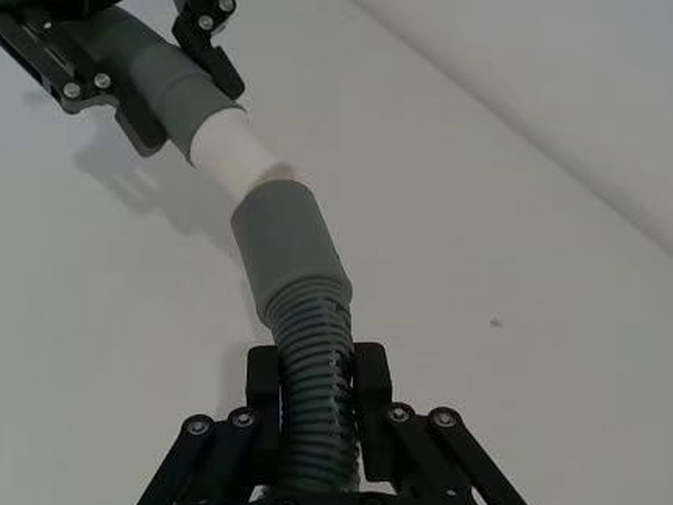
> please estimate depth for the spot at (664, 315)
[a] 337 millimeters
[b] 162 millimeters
[a] 337 millimeters
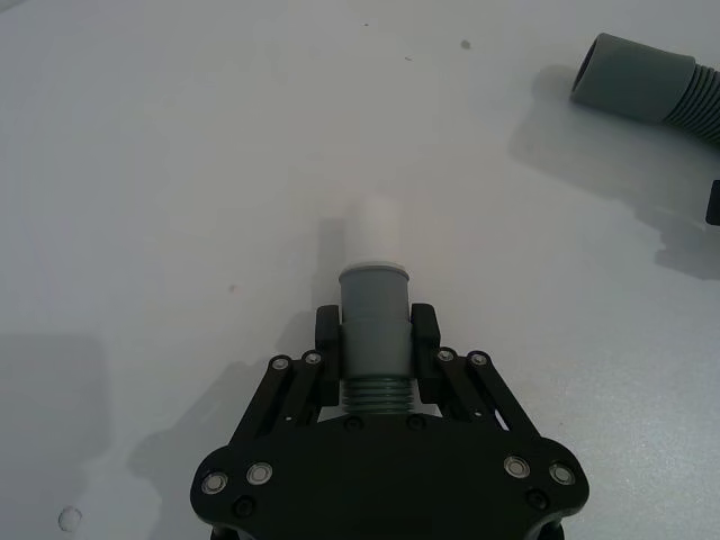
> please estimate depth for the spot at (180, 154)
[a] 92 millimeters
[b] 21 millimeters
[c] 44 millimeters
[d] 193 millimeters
[d] 193 millimeters
